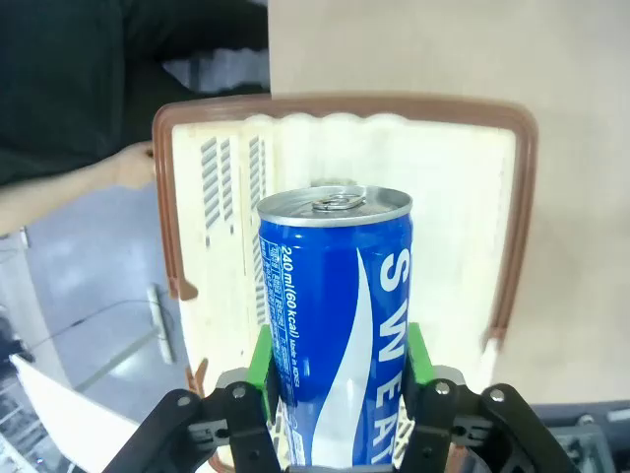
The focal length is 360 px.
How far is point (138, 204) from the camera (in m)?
1.61
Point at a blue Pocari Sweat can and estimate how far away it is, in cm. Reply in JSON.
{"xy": [336, 241], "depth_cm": 9.3}
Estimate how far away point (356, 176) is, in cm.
40.1
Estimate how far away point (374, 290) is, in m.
0.10
